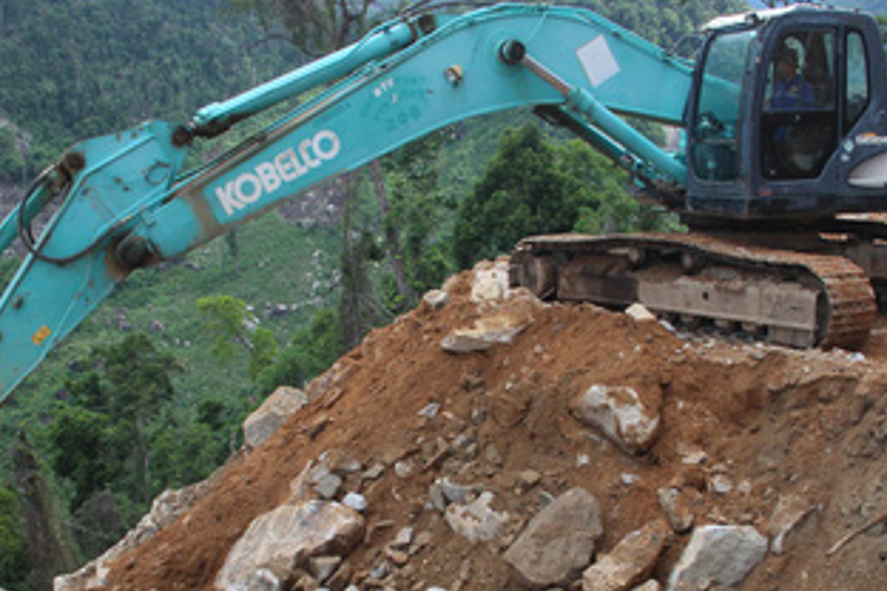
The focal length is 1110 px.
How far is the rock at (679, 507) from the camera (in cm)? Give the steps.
Edge pixels: (662, 487), (688, 532)
Actual size ≈ 26.1 cm
Apparent size = √((688 - 662)² + (532 - 487)²) = 52 px
Depth = focal length × actual size / apparent size = 1110 × 26.1 / 52 = 557.1 cm
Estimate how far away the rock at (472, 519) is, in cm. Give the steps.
Edge pixels: (444, 517), (509, 517)
Actual size ≈ 35.2 cm
Apparent size = 509 - 444 = 65 px
Depth = focal length × actual size / apparent size = 1110 × 35.2 / 65 = 601.1 cm
